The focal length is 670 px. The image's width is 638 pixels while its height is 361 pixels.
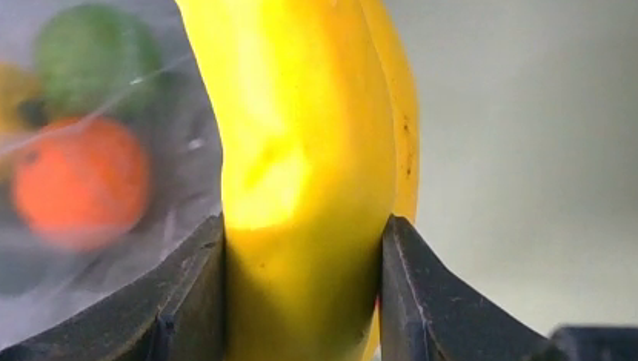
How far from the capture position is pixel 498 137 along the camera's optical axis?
1.112ft

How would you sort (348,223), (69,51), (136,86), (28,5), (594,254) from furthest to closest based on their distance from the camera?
1. (28,5)
2. (136,86)
3. (69,51)
4. (594,254)
5. (348,223)

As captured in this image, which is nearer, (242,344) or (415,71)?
(242,344)

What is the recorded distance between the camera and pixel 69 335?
81mm

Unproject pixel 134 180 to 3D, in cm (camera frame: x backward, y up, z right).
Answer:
(-37.8, 0.0, -10.4)

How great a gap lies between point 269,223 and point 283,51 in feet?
0.102

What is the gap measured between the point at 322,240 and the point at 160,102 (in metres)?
0.326

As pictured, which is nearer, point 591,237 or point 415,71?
point 591,237

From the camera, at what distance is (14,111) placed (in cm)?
35.3

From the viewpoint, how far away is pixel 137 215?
394 mm

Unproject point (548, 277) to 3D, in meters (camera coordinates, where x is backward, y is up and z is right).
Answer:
(-0.321, -0.047, 0.110)

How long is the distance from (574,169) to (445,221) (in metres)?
0.069

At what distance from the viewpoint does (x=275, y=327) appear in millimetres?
126

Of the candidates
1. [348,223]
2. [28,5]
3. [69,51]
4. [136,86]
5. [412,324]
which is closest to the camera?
[412,324]

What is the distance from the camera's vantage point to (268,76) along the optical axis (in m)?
0.120

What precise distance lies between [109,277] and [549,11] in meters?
0.302

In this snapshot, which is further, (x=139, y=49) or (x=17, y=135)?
(x=139, y=49)

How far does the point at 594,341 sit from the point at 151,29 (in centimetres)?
42.9

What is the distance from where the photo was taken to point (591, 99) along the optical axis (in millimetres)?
324

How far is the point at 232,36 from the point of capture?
12.3cm

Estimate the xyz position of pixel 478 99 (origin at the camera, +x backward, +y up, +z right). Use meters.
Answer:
(-0.345, 0.043, 0.084)

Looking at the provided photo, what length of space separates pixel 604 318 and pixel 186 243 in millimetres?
249

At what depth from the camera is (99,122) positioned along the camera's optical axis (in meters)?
0.371
